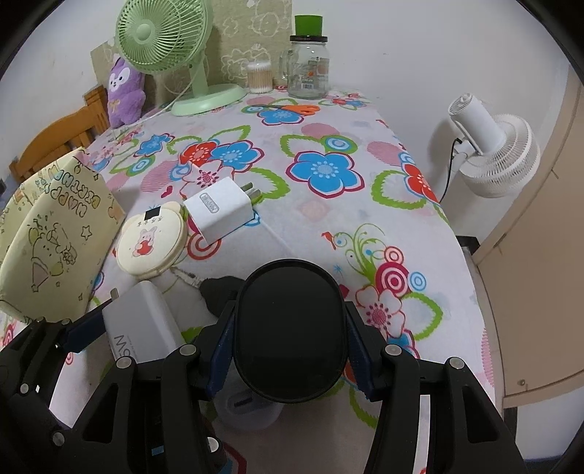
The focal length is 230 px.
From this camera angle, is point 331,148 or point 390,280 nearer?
point 390,280

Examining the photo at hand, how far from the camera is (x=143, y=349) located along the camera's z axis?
0.311 feet

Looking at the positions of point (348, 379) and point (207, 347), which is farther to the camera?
point (348, 379)

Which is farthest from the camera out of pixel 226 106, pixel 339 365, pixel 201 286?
pixel 226 106

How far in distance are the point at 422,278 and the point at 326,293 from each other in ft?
0.303

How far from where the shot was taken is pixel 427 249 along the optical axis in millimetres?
168

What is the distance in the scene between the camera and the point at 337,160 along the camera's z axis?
0.785 ft

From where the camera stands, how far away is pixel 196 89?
1.200 ft

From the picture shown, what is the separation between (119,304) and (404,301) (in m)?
0.192

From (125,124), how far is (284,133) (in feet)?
1.593

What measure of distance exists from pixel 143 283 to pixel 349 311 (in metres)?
0.122

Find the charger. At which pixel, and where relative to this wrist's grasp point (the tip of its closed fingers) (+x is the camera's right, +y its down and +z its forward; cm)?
[142,321], offset (-8.5, 0.4, -2.6)

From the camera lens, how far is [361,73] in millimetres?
419

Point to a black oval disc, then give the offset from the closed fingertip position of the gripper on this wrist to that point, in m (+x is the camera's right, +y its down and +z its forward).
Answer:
(289,328), offset (-0.001, 0.001, -0.025)

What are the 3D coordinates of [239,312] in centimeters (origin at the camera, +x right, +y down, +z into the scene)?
(-2.5, 3.1, 10.8)

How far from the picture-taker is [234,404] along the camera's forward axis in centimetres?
10.1

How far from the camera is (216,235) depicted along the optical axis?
0.170 m

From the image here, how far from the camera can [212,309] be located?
0.457ft

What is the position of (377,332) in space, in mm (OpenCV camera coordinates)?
(38, 37, 89)
